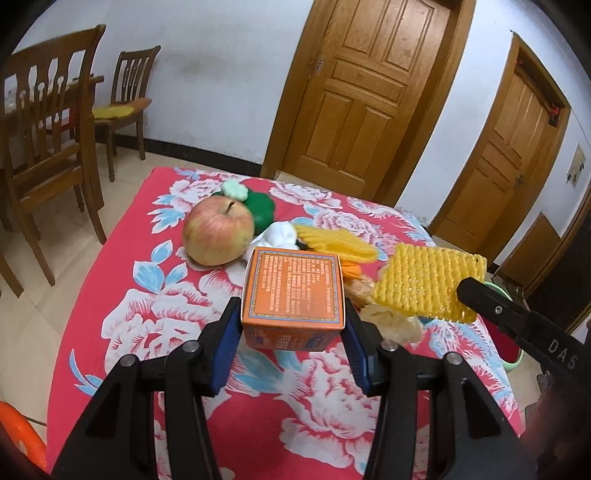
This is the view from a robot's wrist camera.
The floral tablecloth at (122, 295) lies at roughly 6.7 in from the camera.
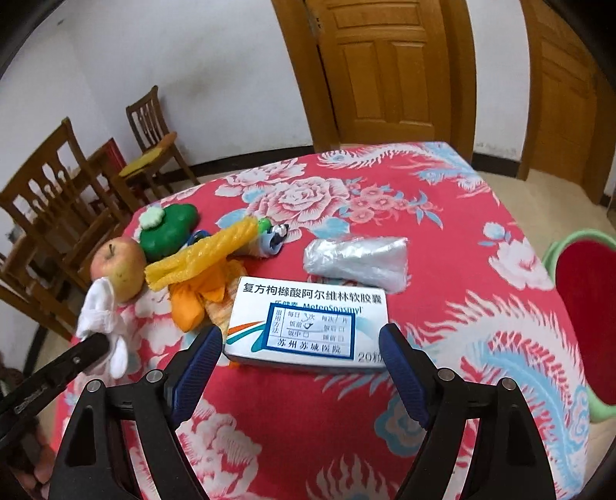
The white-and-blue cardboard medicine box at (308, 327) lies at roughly 4.8 in from the camera.
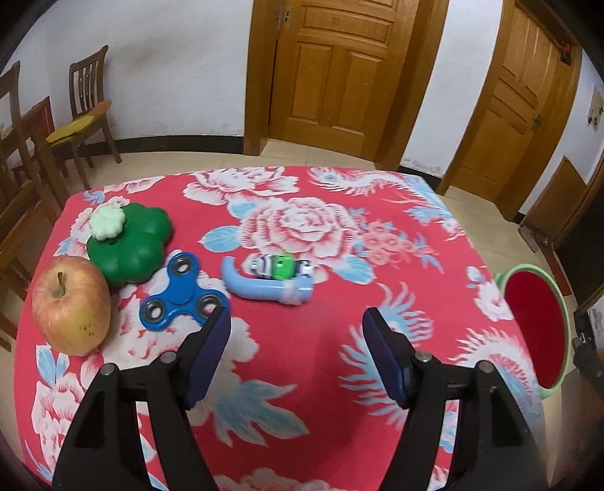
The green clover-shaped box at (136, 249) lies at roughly 6.1 in from the camera.
